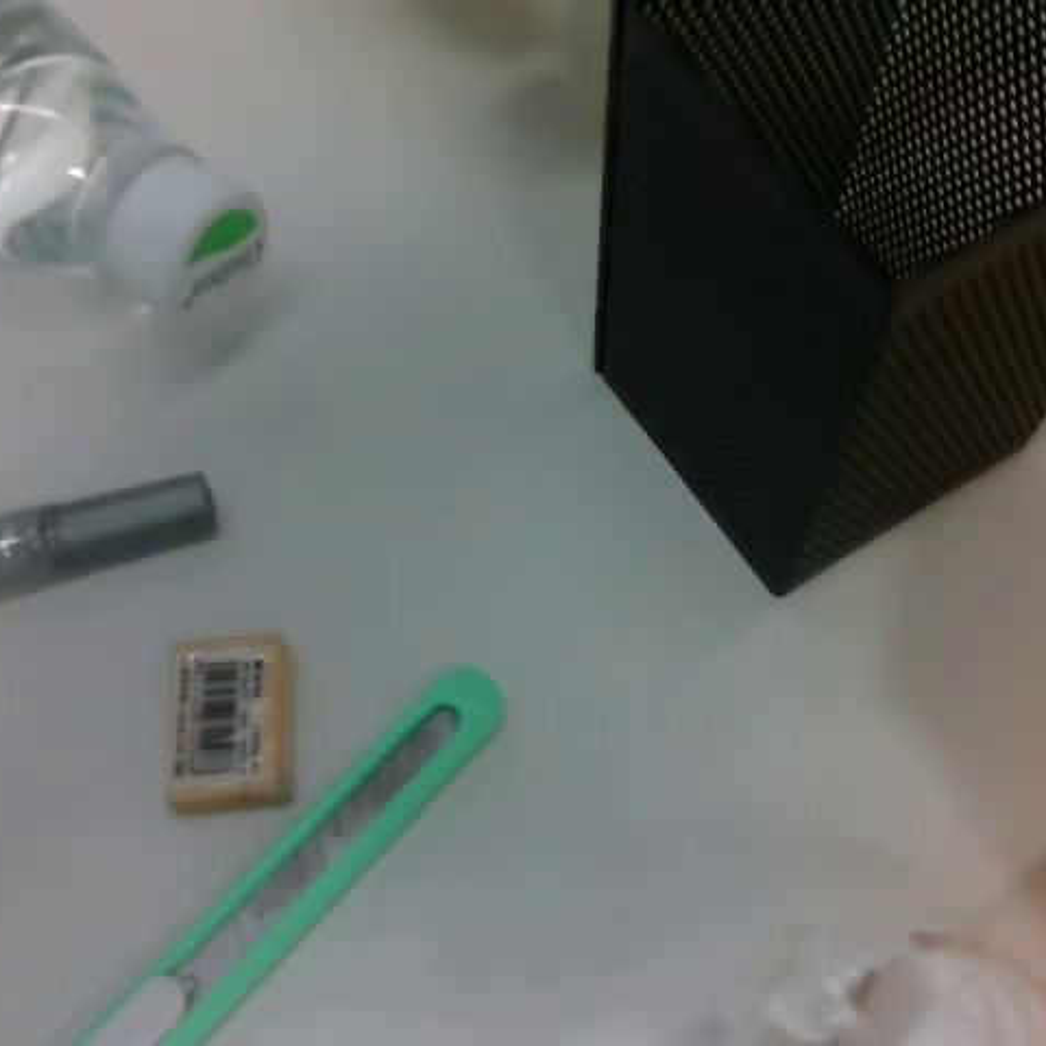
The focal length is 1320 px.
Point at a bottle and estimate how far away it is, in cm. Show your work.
Location: (9, 142)
Edge pixels: (21, 262), (90, 42)
Apparent size = √((90 − 21)² + (262 − 42)²) = 231 px
Physical size ≈ 4.9 cm
Distance from the camera = focal length × physical size ÷ apparent size = 1320 × 4.9 ÷ 231 = 28.0 cm
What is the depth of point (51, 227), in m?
0.280
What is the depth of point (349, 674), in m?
0.267
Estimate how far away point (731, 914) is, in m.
0.247
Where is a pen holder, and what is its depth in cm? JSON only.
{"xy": [813, 380], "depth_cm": 21.3}
